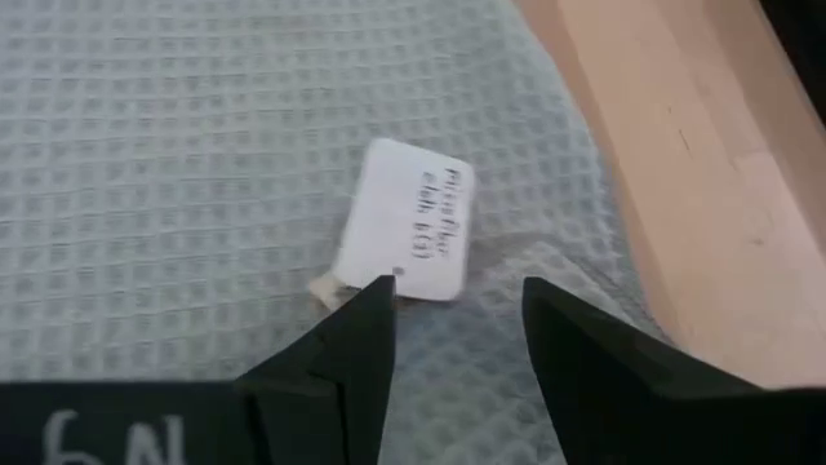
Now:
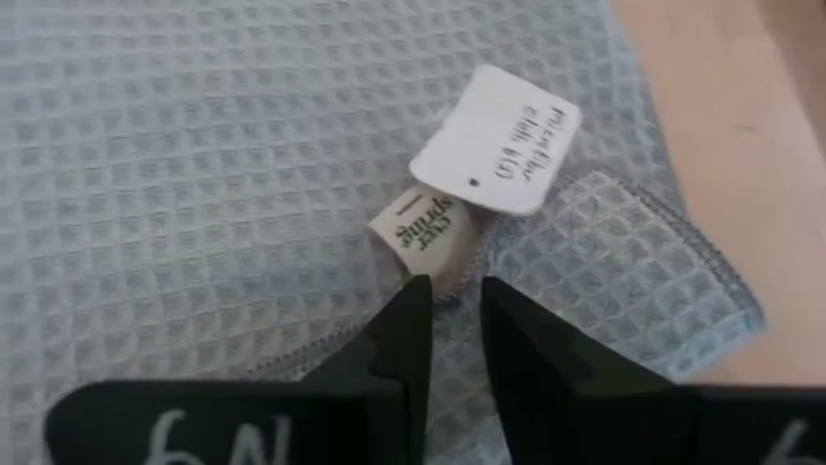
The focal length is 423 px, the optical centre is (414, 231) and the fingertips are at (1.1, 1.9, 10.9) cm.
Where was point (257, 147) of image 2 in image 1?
[224, 228]
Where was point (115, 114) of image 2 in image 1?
[92, 192]
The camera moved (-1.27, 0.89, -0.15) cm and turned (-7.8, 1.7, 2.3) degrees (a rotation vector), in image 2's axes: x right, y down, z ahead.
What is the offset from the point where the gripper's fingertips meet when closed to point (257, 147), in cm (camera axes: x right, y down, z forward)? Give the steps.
In image 1: (224, 228)
Lens distortion: small
Without the rotation = (224, 228) rotated by (7.8, -1.7, -2.3) degrees = (206, 178)
Shift in x = 206 − 257 = -51 px
Pixels from centre = 206 − 414 = -208 px
Depth = (focal length × move right − pixels from centre × move ahead) ÷ shift = (423 × (-1.27) − (-208) × (-0.15)) ÷ (-51) = (-537.21 − 31.2) ÷ (-51) = -568.41 ÷ (-51) = 11.1 cm
Right of the camera = (x − centre x) × depth ÷ focal length = (257 − 414) × 11.1 ÷ 423 = -4.1 cm
Down from the camera = (y − centre y) × depth ÷ focal length = (147 − 231) × 11.1 ÷ 423 = -2.2 cm
Offset = (right, down, depth) − fingertips = (-4.1, -2.2, 11.1) − (1.1, 1.9, 10.9) = (-5.2, -4.1, 0.2) cm
Between the fingers? no
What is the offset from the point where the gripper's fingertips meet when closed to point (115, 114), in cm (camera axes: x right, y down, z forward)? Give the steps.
In image 1: (92, 192)
Lens distortion: small
Without the rotation = (92, 192) rotated by (7.8, -1.7, -2.3) degrees = (62, 145)
Shift in x = 62 − 115 = -53 px
Pixels from centre = 62 − 414 = -352 px
Depth = (focal length × move right − pixels from centre × move ahead) ÷ shift = (423 × (-1.27) − (-352) × (-0.15)) ÷ (-53) = (-537.21 − 52.8) ÷ (-53) = -590.01 ÷ (-53) = 11.1 cm
Right of the camera ≈ -8.0 cm
Down from the camera ≈ -3.1 cm
Offset = (right, down, depth) − fingertips = (-8.0, -3.1, 11.1) − (1.1, 1.9, 10.9) = (-9.1, -5.0, 0.2) cm
Between the fingers? no
